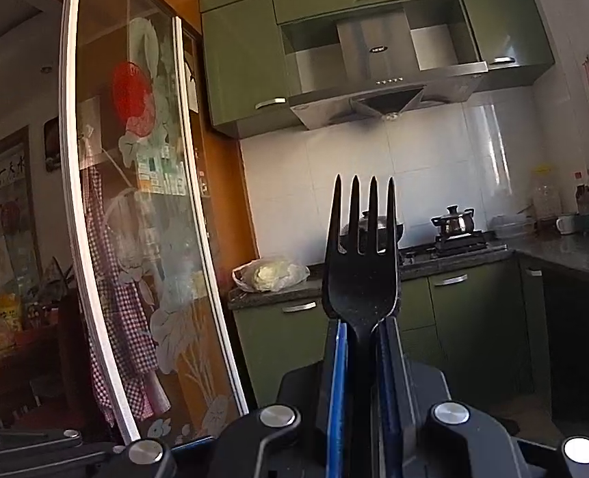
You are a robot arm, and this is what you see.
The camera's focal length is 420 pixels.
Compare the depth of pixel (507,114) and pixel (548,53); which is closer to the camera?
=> pixel (548,53)
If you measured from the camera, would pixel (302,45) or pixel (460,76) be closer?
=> pixel (460,76)
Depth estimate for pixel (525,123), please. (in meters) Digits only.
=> 2.08
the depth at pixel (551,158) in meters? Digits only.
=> 1.99
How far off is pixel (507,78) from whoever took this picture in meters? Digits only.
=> 1.88
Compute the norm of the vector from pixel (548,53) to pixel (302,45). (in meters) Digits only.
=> 1.35
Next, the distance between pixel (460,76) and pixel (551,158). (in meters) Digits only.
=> 0.80
